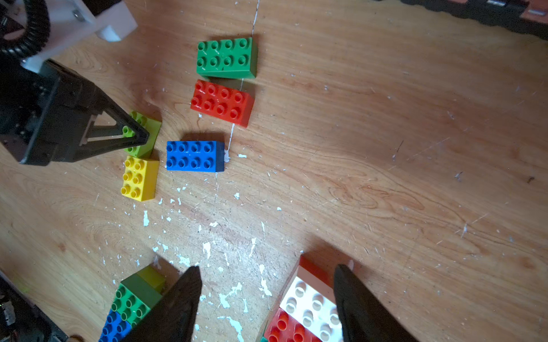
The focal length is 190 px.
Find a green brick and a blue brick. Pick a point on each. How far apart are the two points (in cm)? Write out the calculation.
Green brick: pixel (227, 57), depth ≈ 20.0 cm
Blue brick: pixel (191, 156), depth ≈ 21.8 cm
Difference in the image plane ≈ 10.4 cm
Depth difference = 21.8 - 20.0 = 1.8 cm
Total distance = sqrt(difference in the image plane^2 + depth difference^2) = sqrt(10.4^2 + 1.8^2) = 10.6 cm
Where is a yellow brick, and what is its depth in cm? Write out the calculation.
Position in the image: (141, 169)
Edges: (123, 176), (156, 181)
Span in the image = sqrt((156 - 123)^2 + (181 - 176)^2) = 33 px
Physical span ≈ 4.1 cm
Distance = focal length * physical span / span in the image = 190 * 4.1 / 33 = 23.6 cm
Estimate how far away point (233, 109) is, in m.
0.198
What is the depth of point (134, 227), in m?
0.267
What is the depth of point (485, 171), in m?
0.161
